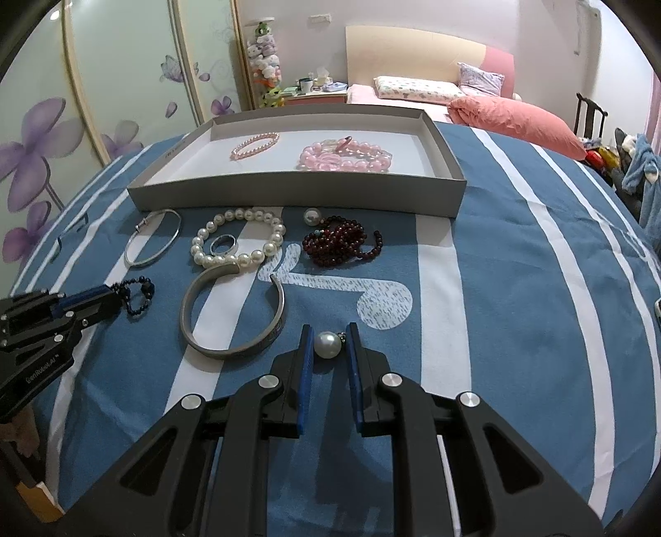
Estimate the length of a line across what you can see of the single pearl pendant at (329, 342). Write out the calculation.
True size ≈ 1.4 cm
Edge pixels: (326, 360), (331, 331)
Size in the image = √((331 − 326)² + (360 − 331)²) = 29 px
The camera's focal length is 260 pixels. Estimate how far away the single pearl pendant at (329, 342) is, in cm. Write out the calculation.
Distance = focal length × true size / size in the image = 260 × 1.4 / 29 = 12.6 cm
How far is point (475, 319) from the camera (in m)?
0.128
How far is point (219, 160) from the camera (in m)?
0.280
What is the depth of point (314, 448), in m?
0.094
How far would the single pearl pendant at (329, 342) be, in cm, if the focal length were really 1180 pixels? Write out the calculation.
Distance = focal length × true size / size in the image = 1180 × 1.4 / 29 = 57.0 cm
